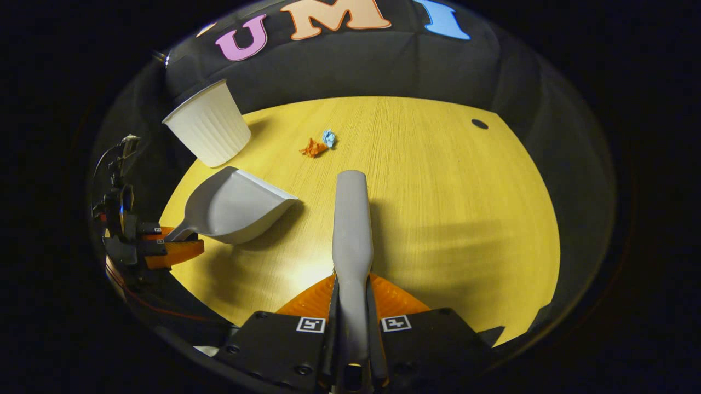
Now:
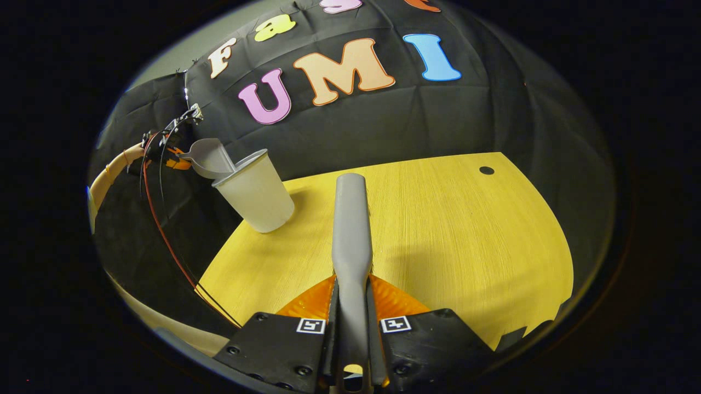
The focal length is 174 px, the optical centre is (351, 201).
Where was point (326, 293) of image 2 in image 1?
on the gripper
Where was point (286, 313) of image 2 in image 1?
on the gripper
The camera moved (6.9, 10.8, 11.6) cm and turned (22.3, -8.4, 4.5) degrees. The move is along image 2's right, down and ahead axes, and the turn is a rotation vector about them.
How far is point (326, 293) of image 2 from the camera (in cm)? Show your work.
Match in image 1: it moves with the camera, so can't triangulate
Estimated depth: about 10.8 cm
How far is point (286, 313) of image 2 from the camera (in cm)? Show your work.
Match in image 1: it moves with the camera, so can't triangulate
Estimated depth: about 7.8 cm
